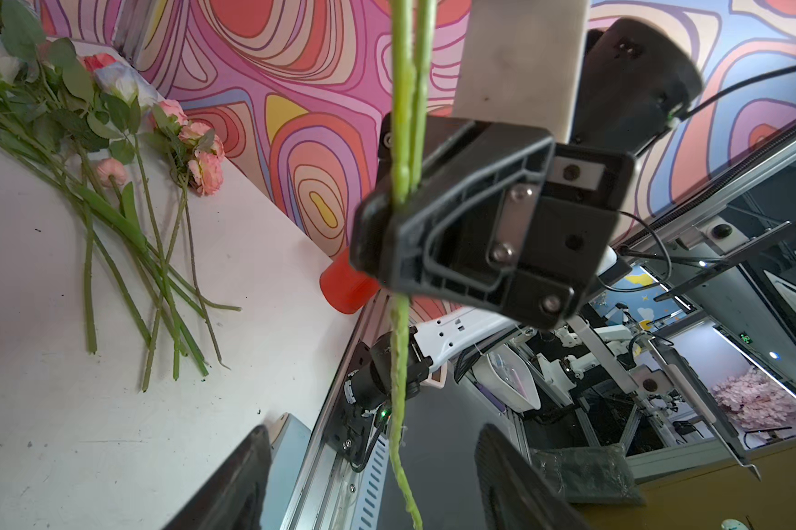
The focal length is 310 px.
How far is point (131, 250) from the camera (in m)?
0.390
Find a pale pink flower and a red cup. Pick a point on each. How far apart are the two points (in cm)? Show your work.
Pale pink flower: at (204, 166), depth ≈ 51.6 cm
Red cup: at (348, 288), depth ≈ 59.2 cm
Gap in the image plane ≈ 30.7 cm
Depth gap = 59.2 − 51.6 = 7.6 cm
Total distance = √(gap in the image plane² + depth gap²) = √(30.7² + 7.6²) = 31.6 cm
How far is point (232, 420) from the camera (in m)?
0.361
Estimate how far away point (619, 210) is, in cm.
11.3
